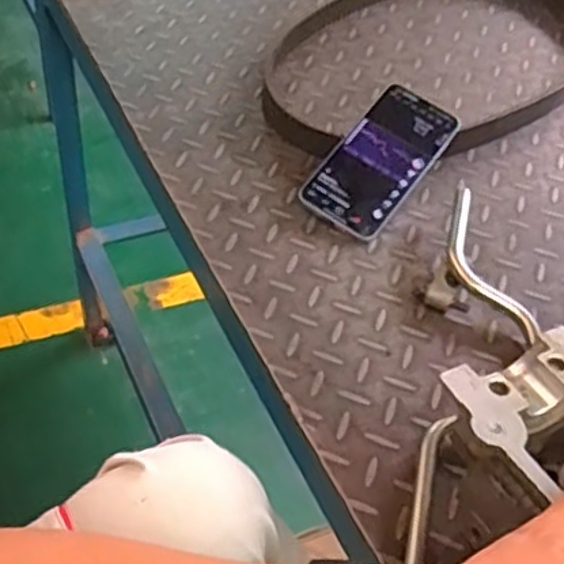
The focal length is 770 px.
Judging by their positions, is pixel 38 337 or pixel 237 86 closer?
pixel 237 86

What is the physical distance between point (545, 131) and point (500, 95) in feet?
0.21

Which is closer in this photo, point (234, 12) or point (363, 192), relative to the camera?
point (363, 192)

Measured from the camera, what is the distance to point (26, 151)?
170.2 cm

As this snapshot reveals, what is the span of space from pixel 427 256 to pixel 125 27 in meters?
0.42

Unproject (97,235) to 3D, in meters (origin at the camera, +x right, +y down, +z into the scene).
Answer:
(-0.294, -0.074, 1.216)

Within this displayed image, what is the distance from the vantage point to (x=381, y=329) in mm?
604

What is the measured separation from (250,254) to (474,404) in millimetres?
283

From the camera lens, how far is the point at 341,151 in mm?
692

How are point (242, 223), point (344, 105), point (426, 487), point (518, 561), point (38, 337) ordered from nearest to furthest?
point (518, 561) < point (426, 487) < point (242, 223) < point (344, 105) < point (38, 337)

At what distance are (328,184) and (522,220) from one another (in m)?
0.17

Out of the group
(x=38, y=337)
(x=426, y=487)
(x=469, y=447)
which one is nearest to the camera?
(x=469, y=447)

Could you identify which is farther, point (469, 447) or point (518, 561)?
point (469, 447)

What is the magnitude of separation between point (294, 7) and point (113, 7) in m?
0.20

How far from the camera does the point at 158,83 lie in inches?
30.76

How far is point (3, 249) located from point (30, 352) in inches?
9.78

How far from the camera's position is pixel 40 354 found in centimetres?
134.2

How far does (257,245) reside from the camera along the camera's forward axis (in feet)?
2.12

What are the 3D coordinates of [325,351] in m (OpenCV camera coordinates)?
(0.032, 0.052, 0.582)

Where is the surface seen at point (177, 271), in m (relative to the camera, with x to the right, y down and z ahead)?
(-0.196, -0.020, 1.442)

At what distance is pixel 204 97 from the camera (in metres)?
0.78

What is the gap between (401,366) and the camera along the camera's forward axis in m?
0.58

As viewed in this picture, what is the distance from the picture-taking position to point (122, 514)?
1.318ft
